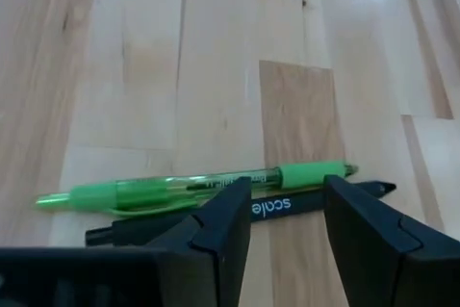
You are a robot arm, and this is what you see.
Q: Looking at the image, is the green pen at (191, 187) situated on the gripper's left or right?
A: Left.
Q: Which way, and how far, should the hand shift sideways to be centered on the black pen at (268, 208)?
A: Left: 0.3 inches.
Q: Gripper-frame vertical error to the black pen at (268, 208)?
A: Down: 0.9 inches.
Q: What's the distance from my viewpoint to the green pen at (191, 187)?
A: 5.3 inches.
